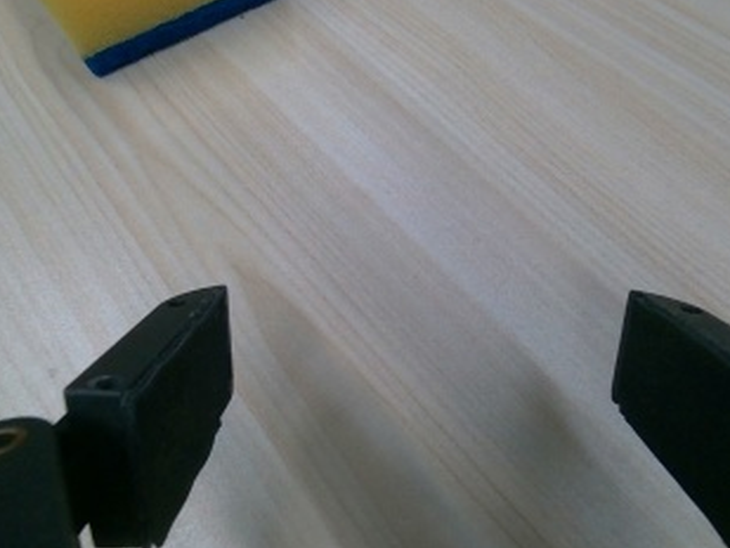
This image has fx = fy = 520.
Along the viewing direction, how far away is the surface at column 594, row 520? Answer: ~0.11 m
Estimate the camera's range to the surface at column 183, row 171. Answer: ~0.15 m
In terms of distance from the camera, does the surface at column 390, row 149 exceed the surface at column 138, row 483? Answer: Yes
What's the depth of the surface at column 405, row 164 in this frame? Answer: ~0.15 m
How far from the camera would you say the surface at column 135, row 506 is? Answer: ~0.06 m
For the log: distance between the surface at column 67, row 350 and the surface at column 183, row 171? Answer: ~0.06 m
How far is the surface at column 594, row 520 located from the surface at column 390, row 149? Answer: ~0.11 m
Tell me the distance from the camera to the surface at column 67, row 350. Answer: ~0.13 m
